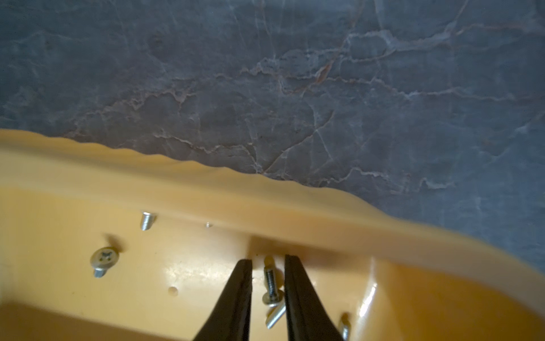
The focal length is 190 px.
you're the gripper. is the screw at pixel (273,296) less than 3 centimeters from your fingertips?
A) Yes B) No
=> A
